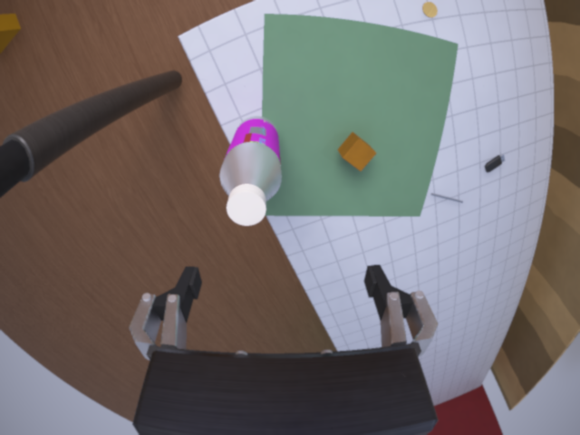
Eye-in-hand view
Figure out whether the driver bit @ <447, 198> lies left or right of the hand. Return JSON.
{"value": "right"}
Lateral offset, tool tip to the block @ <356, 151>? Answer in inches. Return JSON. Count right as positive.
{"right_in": 3.8}
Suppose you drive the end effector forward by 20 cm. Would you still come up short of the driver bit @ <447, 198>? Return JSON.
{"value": true}
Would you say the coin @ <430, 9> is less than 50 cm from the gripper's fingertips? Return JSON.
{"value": true}
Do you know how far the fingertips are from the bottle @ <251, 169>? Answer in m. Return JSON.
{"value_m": 0.105}
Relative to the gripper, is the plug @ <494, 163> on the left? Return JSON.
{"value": false}
